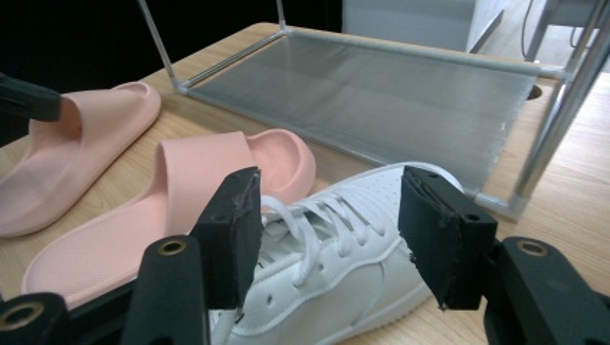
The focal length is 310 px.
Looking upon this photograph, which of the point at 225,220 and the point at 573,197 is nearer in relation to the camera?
the point at 225,220

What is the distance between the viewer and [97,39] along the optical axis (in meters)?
0.994

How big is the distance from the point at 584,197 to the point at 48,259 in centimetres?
44.3

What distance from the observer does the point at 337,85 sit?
1.456 ft

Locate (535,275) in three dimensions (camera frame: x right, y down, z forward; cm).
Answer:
(4.3, 1.9, 5.7)

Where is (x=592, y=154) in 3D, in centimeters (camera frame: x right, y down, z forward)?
(27.4, -1.7, 29.5)

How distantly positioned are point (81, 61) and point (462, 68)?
1.091 m

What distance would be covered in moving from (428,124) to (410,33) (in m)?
1.616

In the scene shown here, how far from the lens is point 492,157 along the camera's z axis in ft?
1.000

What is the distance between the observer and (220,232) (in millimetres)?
71

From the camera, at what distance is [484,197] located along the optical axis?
0.262m

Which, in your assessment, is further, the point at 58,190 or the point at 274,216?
the point at 58,190

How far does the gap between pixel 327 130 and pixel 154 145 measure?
221 millimetres

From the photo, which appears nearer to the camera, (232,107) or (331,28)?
(232,107)

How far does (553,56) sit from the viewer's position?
63.88 inches

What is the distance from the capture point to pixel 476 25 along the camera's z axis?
1618 millimetres

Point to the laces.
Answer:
(310, 216)

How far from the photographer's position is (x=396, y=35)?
5.855 feet
